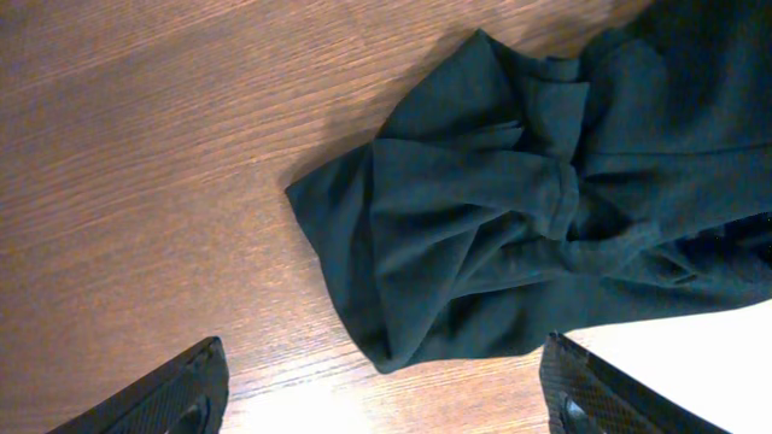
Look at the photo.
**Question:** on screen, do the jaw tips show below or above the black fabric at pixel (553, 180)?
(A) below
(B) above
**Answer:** A

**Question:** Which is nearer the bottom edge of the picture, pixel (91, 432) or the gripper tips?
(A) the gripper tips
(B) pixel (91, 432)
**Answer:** B

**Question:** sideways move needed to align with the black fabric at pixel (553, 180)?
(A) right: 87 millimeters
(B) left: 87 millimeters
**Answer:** A

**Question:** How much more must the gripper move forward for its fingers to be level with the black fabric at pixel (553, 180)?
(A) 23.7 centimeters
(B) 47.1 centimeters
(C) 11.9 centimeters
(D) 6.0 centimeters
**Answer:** C

